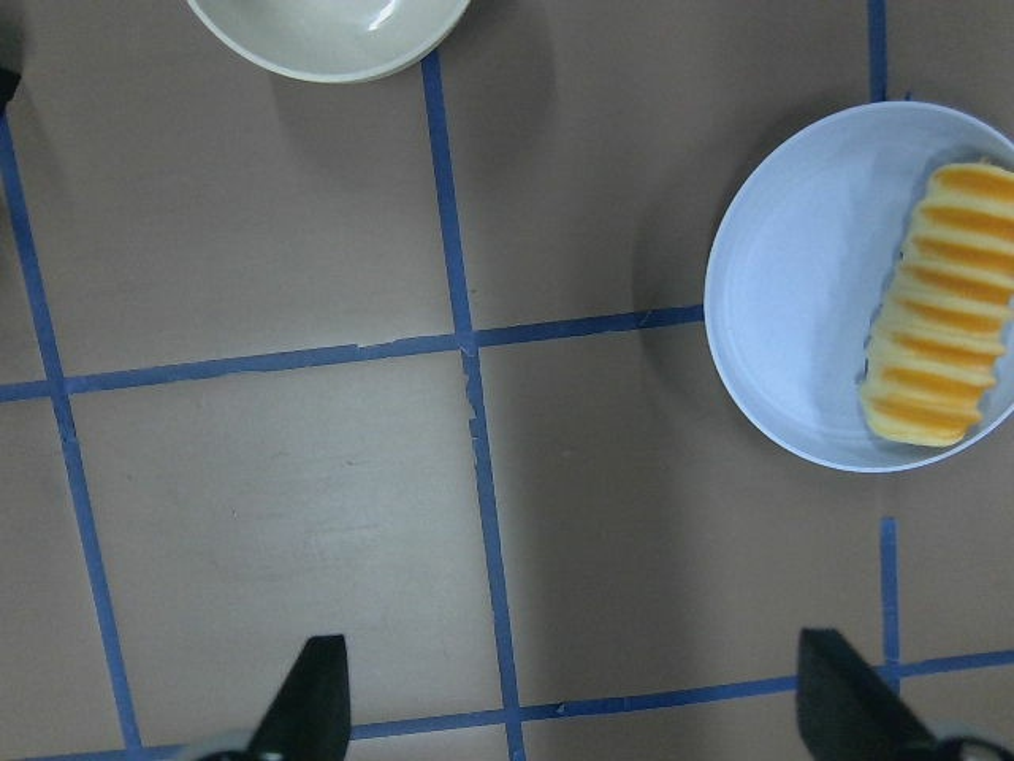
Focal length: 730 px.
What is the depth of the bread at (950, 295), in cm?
37.9
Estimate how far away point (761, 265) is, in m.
0.417
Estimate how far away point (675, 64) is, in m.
0.402
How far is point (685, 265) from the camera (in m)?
0.421
